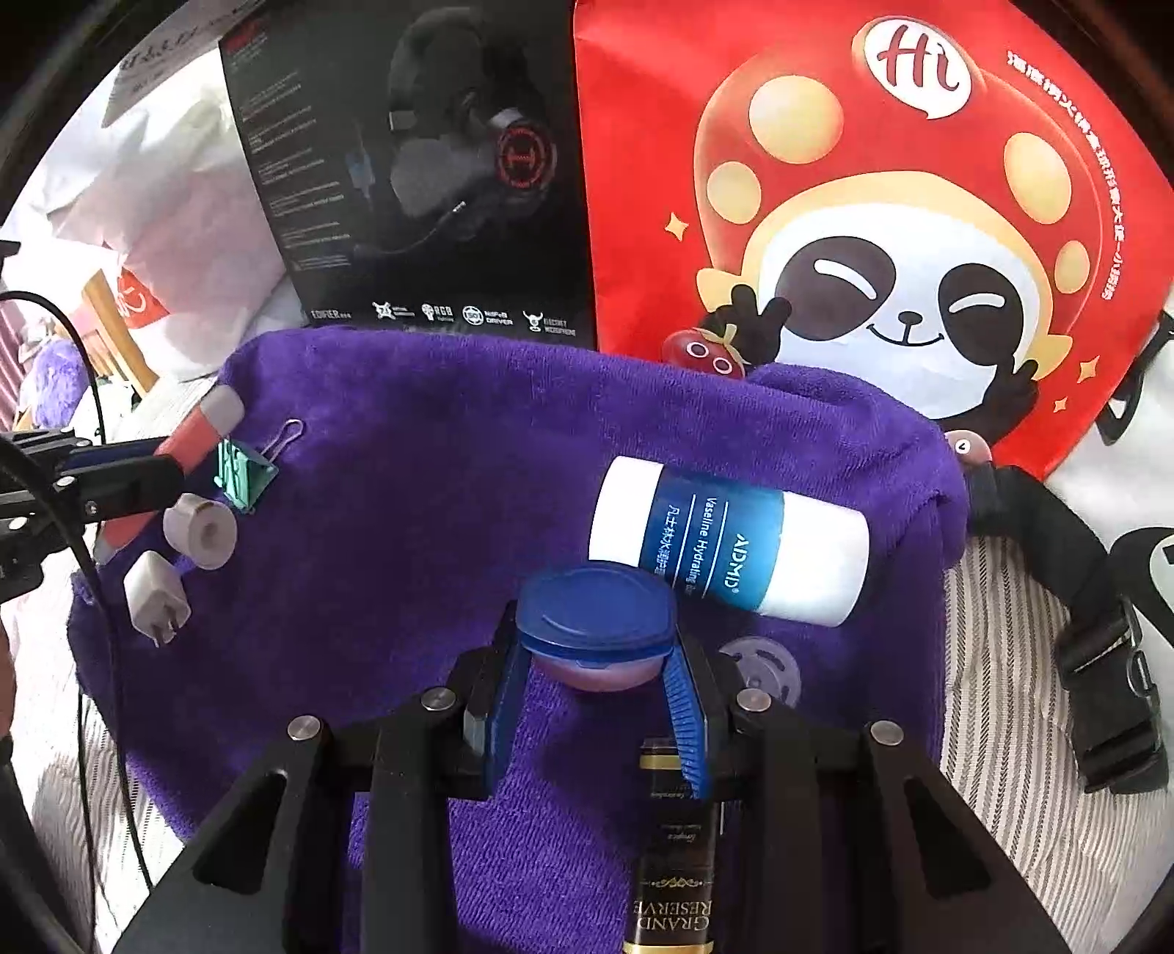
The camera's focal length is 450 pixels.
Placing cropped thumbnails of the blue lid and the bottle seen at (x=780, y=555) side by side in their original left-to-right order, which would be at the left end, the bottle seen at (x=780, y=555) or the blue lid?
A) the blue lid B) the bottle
A) the blue lid
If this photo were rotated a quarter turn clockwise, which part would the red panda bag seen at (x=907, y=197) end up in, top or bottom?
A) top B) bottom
B) bottom
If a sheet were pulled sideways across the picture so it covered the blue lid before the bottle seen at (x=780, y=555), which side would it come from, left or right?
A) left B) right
A) left
